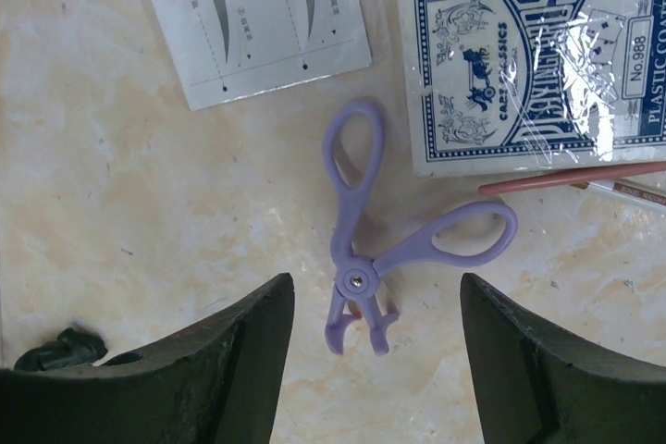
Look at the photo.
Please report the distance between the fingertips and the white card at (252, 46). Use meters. Approximately 0.103 meters
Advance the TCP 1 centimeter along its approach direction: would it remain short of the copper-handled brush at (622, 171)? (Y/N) Y
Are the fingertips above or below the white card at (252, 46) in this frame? Below
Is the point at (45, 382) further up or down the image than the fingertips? Down
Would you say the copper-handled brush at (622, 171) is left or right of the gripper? Right
